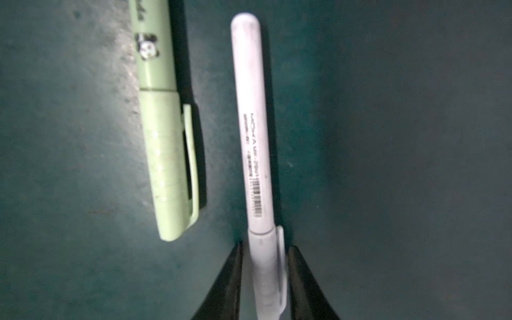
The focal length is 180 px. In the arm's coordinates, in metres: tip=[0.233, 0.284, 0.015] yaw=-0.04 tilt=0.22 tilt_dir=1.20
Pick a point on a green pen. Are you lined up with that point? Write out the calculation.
Green pen: pixel (163, 116)
Going straight down, the gripper lands at: (263, 257)
Gap right in the picture ~ -0.036 m
Gap up in the picture ~ 0.069 m
Picture right, in the arm's axes = (cos(yaw), sin(yaw)) = (cos(-0.04), sin(-0.04)) = (0.999, -0.040)
Picture up, in the arm's axes = (-sin(yaw), cos(yaw)) = (0.040, 0.999)
Move = gap right * picture right + gap up * picture up = -0.036 * (0.999, -0.040) + 0.069 * (0.040, 0.999) = (-0.033, 0.070) m
Target = tip + move = (0.233, 0.284) + (-0.033, 0.070) = (0.200, 0.354) m
Length of the move = sqrt((-0.033)**2 + 0.070**2) = 0.077 m
Lined up (within 0.02 m)? 0.077 >= 0.02, so no
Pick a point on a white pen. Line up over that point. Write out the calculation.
White pen: pixel (251, 111)
Going straight down, the gripper lands at: (263, 257)
Gap right in the picture ~ -0.005 m
Gap up in the picture ~ 0.070 m
Picture right, in the arm's axes = (cos(yaw), sin(yaw)) = (cos(-0.04), sin(-0.04)) = (0.999, -0.040)
Picture up, in the arm's axes = (-sin(yaw), cos(yaw)) = (0.040, 0.999)
Move = gap right * picture right + gap up * picture up = -0.005 * (0.999, -0.040) + 0.070 * (0.040, 0.999) = (-0.002, 0.070) m
Target = tip + move = (0.233, 0.284) + (-0.002, 0.070) = (0.231, 0.354) m
Length of the move = sqrt((-0.002)**2 + 0.070**2) = 0.070 m
Lined up already (within 0.02 m)? 0.070 >= 0.02, so no
